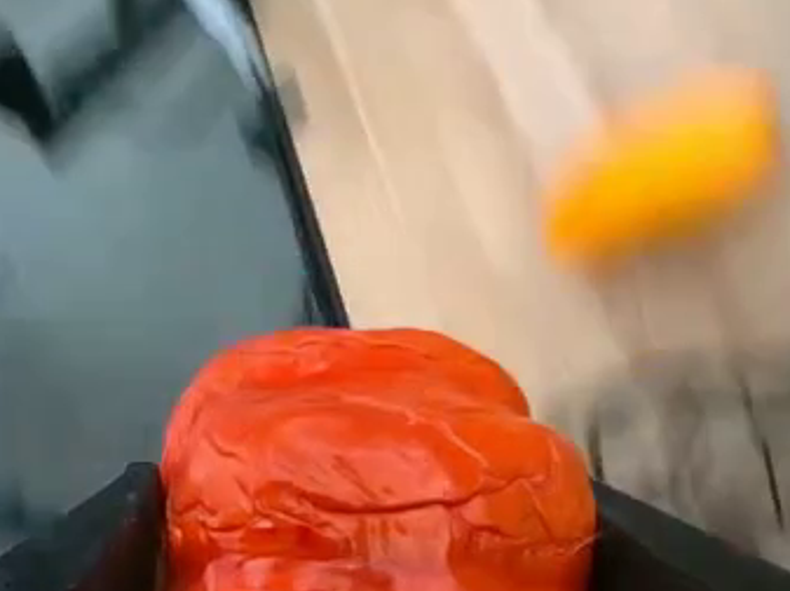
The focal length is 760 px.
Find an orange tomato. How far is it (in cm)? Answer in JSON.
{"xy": [378, 559], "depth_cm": 8.1}
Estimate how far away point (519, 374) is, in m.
0.432
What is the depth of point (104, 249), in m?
2.064
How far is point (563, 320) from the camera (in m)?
0.423
